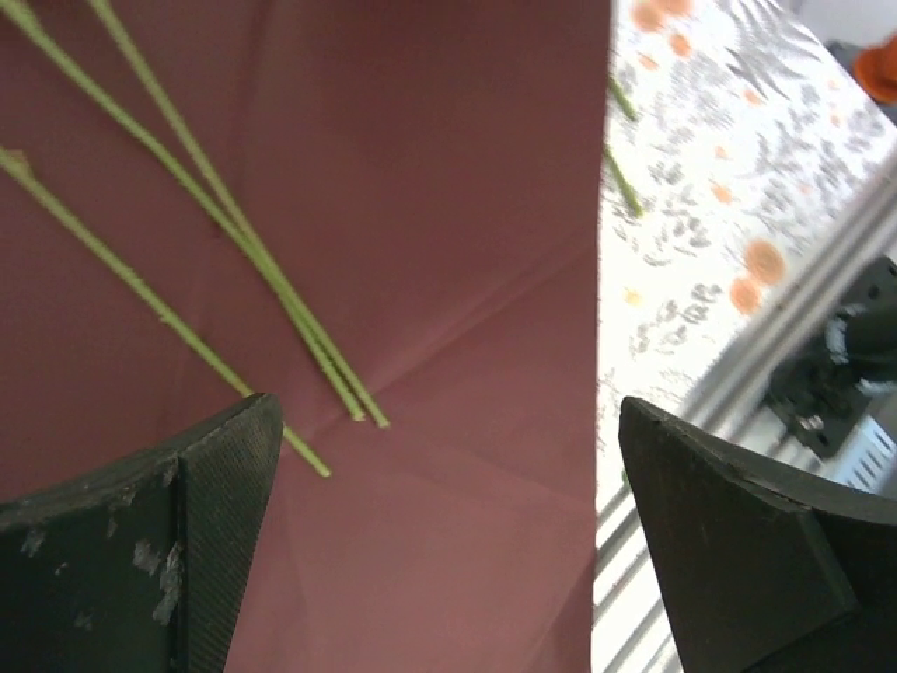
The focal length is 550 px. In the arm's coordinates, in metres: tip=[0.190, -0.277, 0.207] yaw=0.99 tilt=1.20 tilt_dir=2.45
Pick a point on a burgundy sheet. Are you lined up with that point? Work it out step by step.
Burgundy sheet: pixel (407, 146)
Spot straight below the gripper: (362, 464)
Error right in the image ≈ 0.020 m
Error up in the image ≈ 0.221 m
Image right, in the arm's axes = (cos(yaw), sin(yaw)) = (cos(0.99), sin(0.99)) = (0.549, 0.836)
Image up, in the arm's axes = (-sin(yaw), cos(yaw)) = (-0.836, 0.549)
Move = error right · image right + error up · image up = 0.020 · (0.549, 0.836) + 0.221 · (-0.836, 0.549) = (-0.174, 0.138) m
Target = tip + move = (0.190, -0.277) + (-0.174, 0.138) = (0.016, -0.139) m
Length of the move = √((-0.174)² + 0.138²) = 0.222 m
Lined up (within 0.02 m)? 0.222 ≥ 0.02, so no
